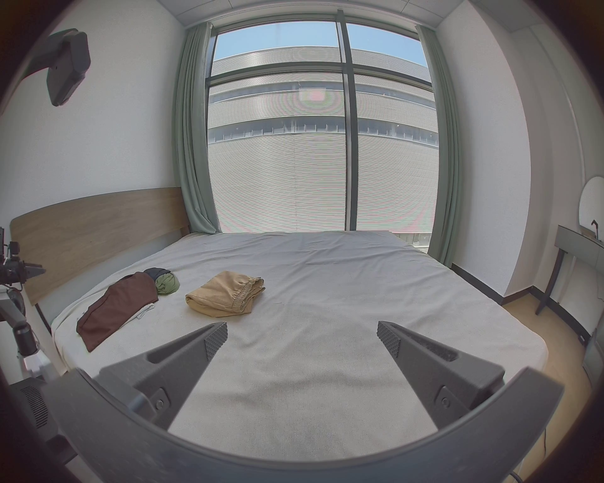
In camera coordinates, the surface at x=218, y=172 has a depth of 55.1 inches.
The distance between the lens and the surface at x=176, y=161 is 48.0 inches.
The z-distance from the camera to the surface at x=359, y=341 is 14.4 inches.
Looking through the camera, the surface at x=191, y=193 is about 51.4 inches away.
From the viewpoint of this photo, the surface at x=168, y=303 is 19.6 inches away.
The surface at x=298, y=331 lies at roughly 16.3 inches from the camera.
